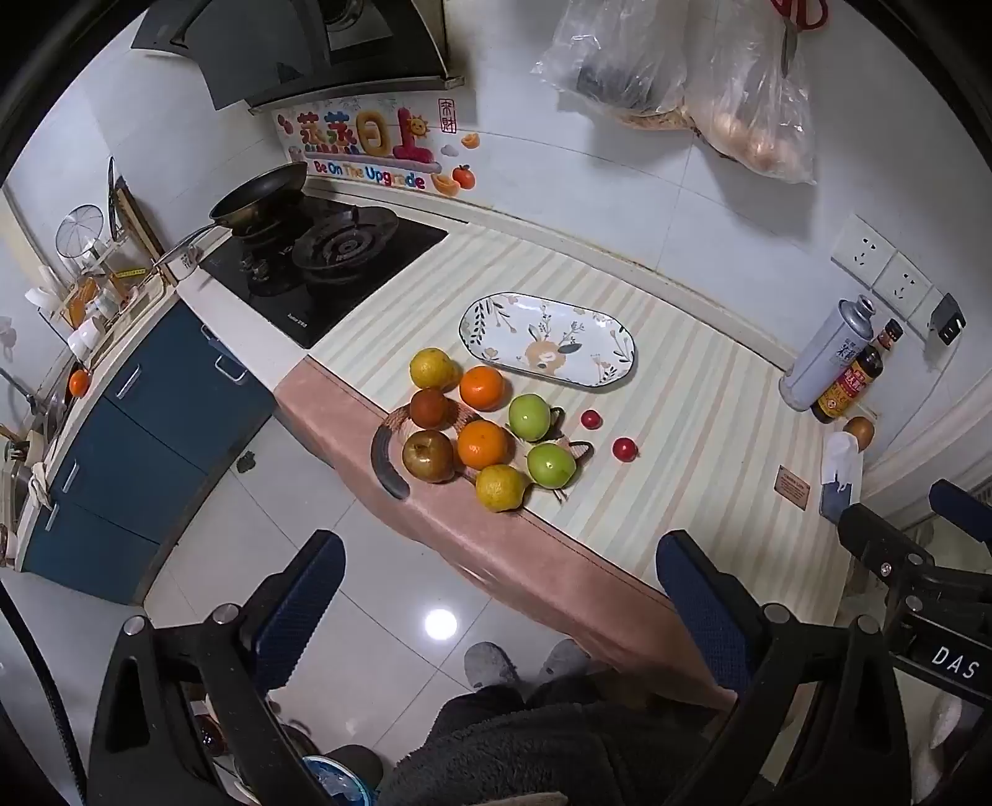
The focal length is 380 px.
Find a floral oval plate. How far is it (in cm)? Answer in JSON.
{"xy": [489, 309], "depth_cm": 62.2}
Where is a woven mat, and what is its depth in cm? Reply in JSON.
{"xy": [388, 427], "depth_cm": 53.4}
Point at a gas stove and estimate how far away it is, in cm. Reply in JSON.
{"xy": [335, 261], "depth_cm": 69.9}
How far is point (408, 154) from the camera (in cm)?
71.1
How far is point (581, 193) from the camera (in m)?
0.59
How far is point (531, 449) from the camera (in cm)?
51.3
